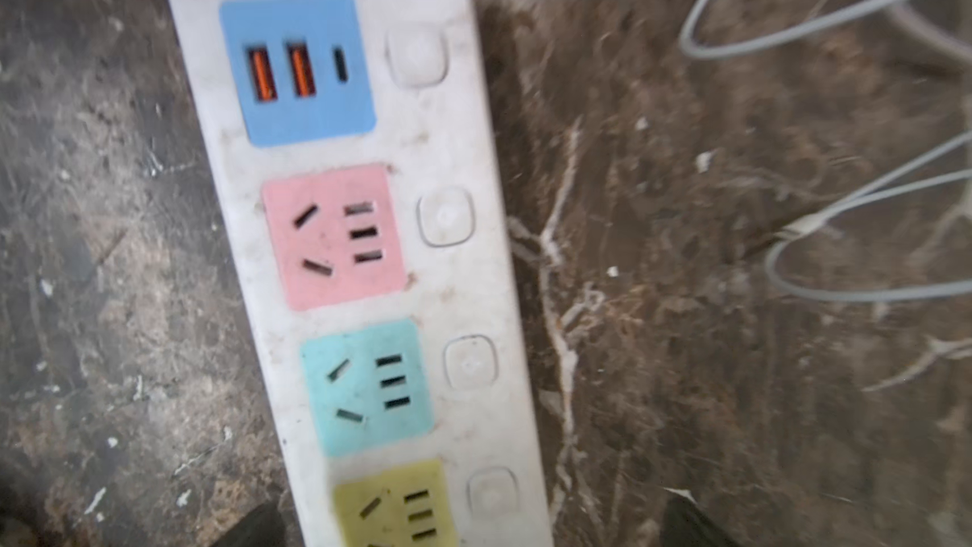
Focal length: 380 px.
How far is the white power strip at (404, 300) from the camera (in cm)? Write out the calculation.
Actual span ≈ 7.6 cm
Edge pixels: (250, 323), (514, 284)
Span in pixels = √((514 − 250)² + (323 − 284)²) = 267 px
Depth = focal length × actual span / span in pixels = 380 × 7.6 / 267 = 10.8 cm
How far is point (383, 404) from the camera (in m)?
0.12
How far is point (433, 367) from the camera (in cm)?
11.6
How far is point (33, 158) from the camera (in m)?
0.12
